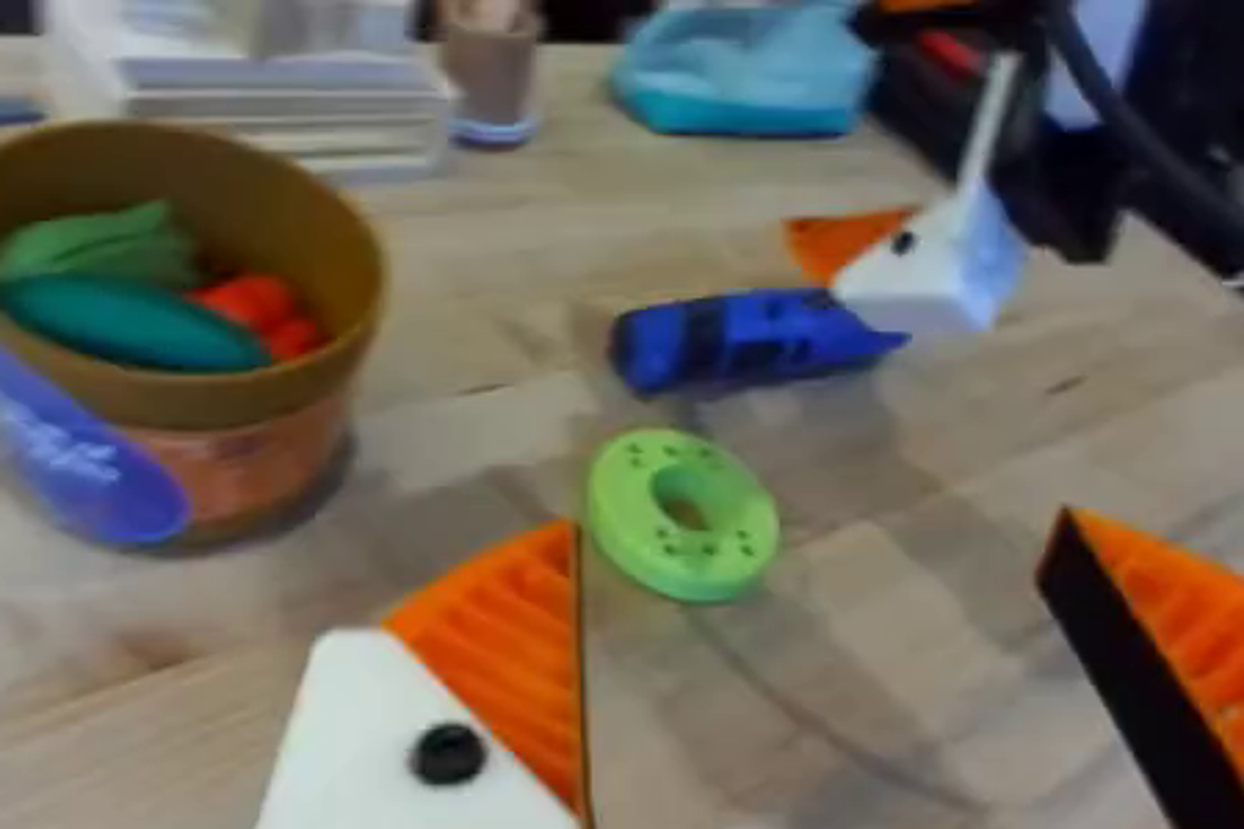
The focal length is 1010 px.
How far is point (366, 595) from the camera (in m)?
0.384
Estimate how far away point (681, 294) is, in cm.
58.7
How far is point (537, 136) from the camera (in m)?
0.657
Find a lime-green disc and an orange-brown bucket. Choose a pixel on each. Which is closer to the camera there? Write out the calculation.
Lime-green disc: at (681, 509), depth ~ 46.6 cm
Orange-brown bucket: at (158, 457), depth ~ 31.7 cm
Depths: 31.7 < 46.6
Closer: orange-brown bucket
